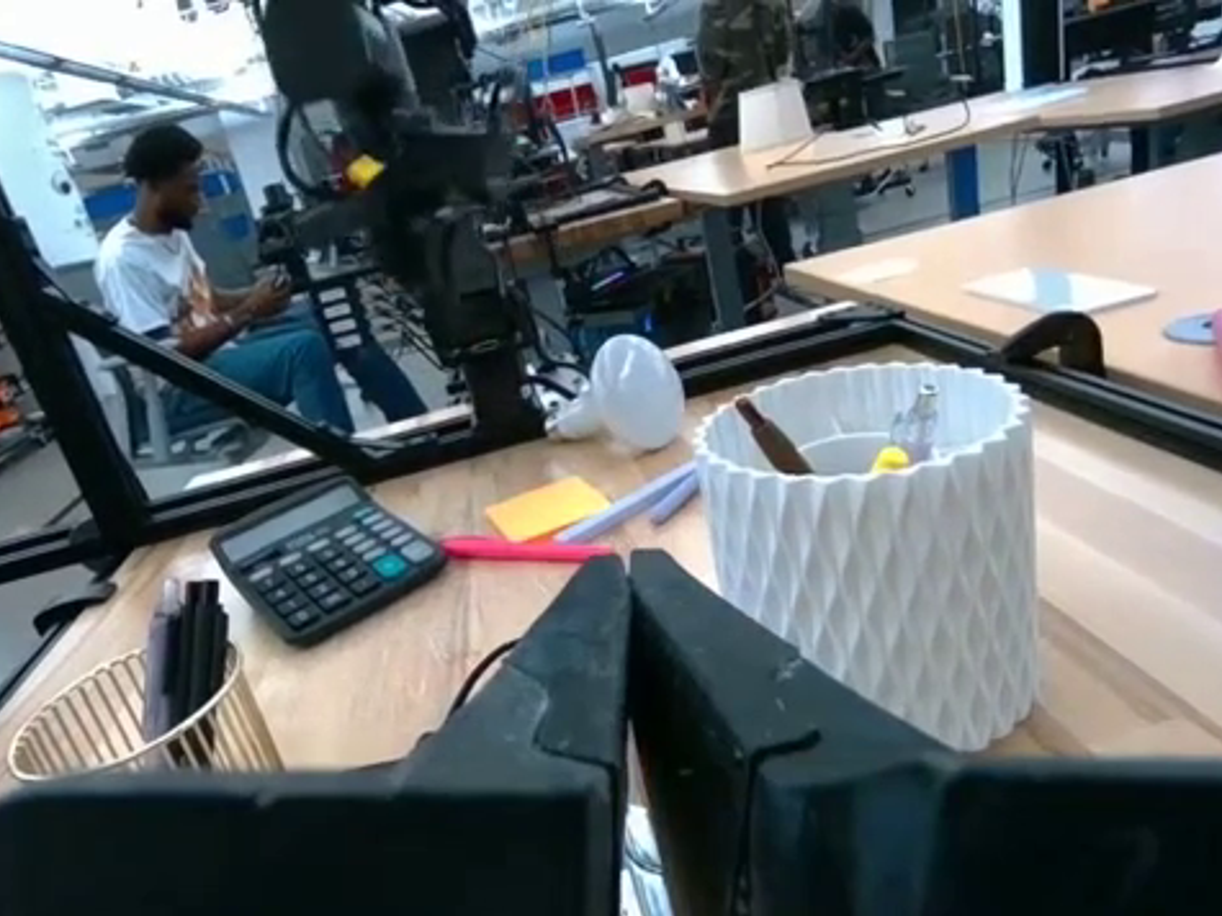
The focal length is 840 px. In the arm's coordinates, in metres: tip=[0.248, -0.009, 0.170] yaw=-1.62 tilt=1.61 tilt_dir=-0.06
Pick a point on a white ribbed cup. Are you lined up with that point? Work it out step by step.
White ribbed cup: at (873, 539)
Spot straight below the gripper: below the picture
Gap right in the picture ≈ 0.080 m
Gap up in the picture ≈ 0.150 m
Picture right, in the arm's axes = (cos(yaw), sin(yaw)) = (cos(-1.62), sin(-1.62)) = (-0.049, -0.999)
Picture up, in the arm's axes = (-sin(yaw), cos(yaw)) = (0.999, -0.049)
Move = gap right × picture right + gap up × picture up = 0.080 × (-0.049, -0.999) + 0.150 × (0.999, -0.049) = (0.146, -0.087) m
New position = tip + move = (0.248, -0.009) + (0.146, -0.087) = (0.394, -0.096) m
Distance to move = √(0.146² + (-0.087)²) = 0.170 m
Lined up (within 0.02 m)? 0.170 ≥ 0.02, so no
